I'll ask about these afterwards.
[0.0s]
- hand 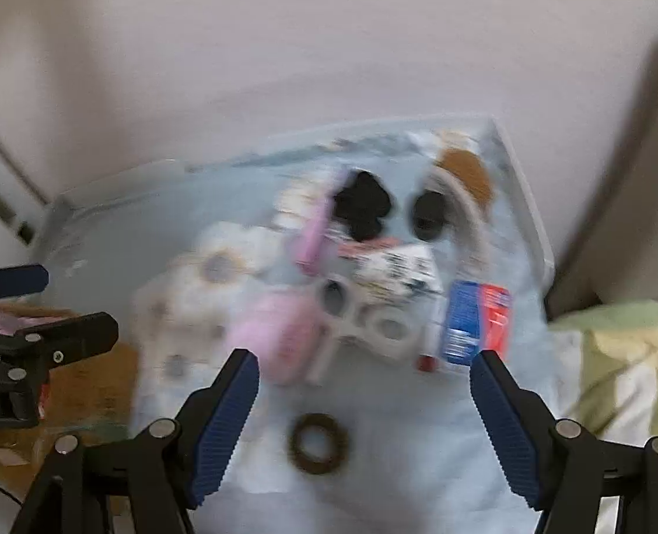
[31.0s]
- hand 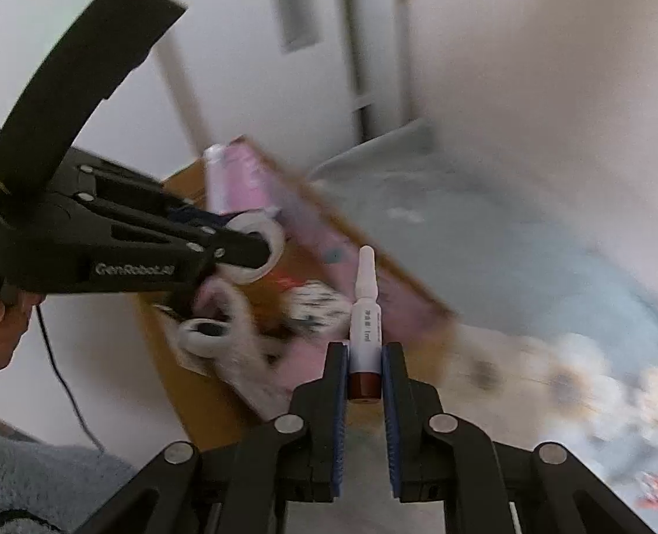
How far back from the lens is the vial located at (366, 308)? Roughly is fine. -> 13 cm
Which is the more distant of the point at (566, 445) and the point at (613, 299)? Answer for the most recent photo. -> the point at (613, 299)
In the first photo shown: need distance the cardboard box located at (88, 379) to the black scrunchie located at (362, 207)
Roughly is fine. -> 28 cm
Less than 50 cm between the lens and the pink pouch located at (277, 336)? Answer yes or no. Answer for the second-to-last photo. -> yes
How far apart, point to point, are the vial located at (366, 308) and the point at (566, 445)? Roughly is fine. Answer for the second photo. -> 22 cm
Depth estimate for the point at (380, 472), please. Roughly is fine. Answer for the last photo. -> 24 cm
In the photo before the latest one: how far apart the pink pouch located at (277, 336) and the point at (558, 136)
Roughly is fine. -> 36 cm
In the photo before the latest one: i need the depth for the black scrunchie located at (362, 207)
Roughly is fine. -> 31 cm
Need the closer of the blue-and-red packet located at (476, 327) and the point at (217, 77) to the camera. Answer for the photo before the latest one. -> the blue-and-red packet located at (476, 327)
